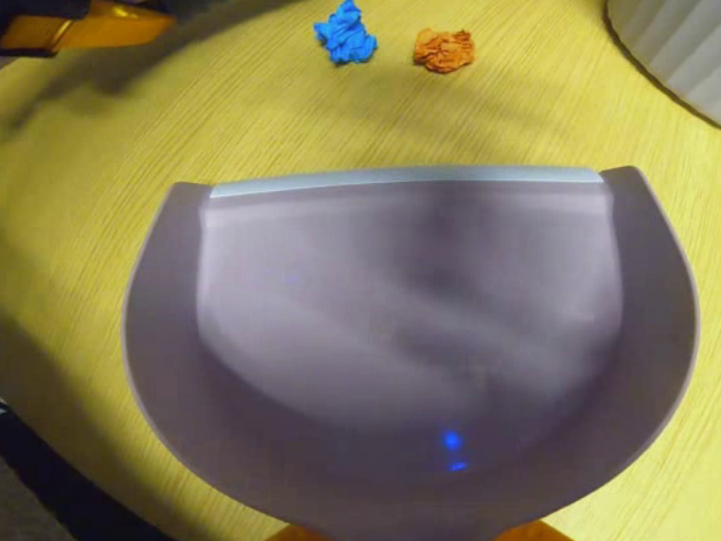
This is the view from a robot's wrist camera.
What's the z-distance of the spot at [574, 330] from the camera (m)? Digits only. 0.153
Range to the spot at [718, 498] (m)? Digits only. 0.143
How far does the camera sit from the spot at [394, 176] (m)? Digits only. 0.176
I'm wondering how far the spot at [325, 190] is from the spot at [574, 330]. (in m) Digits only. 0.123
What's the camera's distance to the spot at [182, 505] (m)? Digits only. 0.185
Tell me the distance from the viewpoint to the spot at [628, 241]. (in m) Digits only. 0.151
